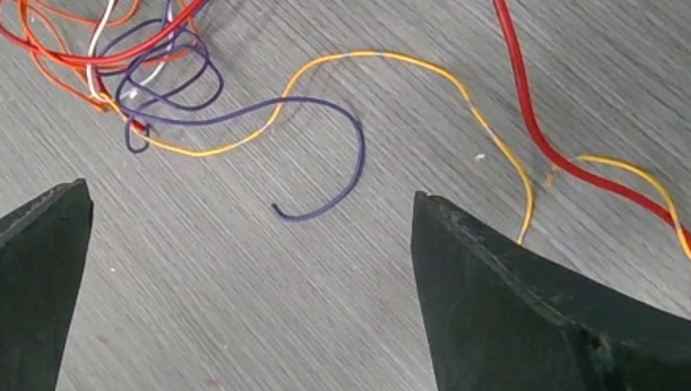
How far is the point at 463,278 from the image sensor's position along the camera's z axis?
11.9 centimetres

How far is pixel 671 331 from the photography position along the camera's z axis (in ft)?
0.27

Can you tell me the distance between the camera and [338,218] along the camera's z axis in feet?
1.00

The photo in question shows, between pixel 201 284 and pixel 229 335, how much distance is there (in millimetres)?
28

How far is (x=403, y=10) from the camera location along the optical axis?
27.4 cm

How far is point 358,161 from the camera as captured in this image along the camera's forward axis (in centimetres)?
29.3

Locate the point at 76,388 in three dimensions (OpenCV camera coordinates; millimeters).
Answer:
(-156, 112, 390)

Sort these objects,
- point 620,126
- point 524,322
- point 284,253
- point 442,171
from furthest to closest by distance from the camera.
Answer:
point 284,253, point 442,171, point 620,126, point 524,322

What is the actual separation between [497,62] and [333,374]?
0.16 m

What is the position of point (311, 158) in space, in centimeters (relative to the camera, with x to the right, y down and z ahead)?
(-1.6, -1.7, 30.3)

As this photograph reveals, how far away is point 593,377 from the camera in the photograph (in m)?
0.08

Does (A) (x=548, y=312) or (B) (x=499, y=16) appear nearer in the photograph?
(A) (x=548, y=312)

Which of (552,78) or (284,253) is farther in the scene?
(284,253)

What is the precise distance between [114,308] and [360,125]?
17.7 cm

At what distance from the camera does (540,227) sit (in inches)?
10.71

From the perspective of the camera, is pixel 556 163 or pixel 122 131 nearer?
pixel 556 163

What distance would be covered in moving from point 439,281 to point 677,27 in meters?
0.16

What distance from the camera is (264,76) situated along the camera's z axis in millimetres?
304

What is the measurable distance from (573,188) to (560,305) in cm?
18.3

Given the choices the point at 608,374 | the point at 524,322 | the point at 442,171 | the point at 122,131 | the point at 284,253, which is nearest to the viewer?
the point at 608,374

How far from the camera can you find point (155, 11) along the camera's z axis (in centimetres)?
32.0

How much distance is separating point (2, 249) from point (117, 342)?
28.9 cm

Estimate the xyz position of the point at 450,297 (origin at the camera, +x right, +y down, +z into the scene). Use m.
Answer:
(0.018, 0.018, 0.126)
